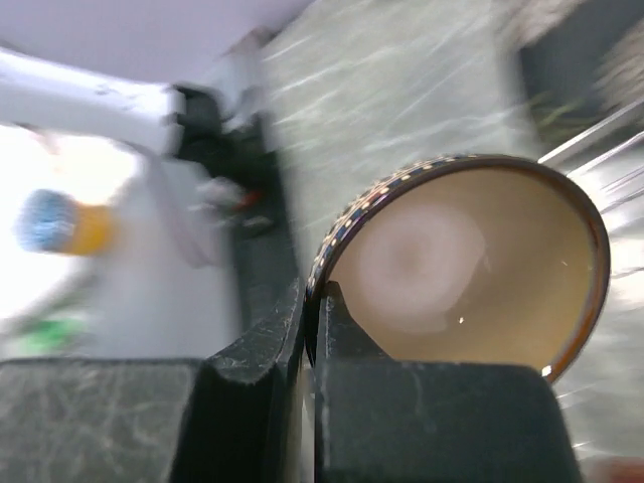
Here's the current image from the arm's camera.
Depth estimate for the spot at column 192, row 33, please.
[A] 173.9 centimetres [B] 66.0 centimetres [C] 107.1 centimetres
[B] 66.0 centimetres
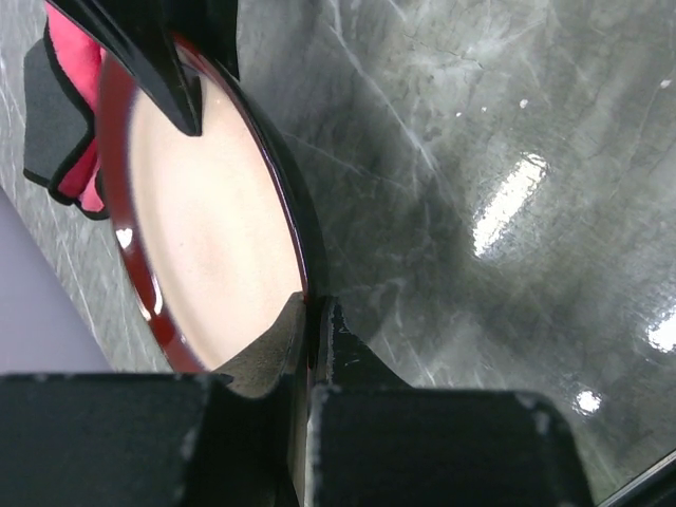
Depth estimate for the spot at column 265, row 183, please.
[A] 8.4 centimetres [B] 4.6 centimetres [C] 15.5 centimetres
[C] 15.5 centimetres
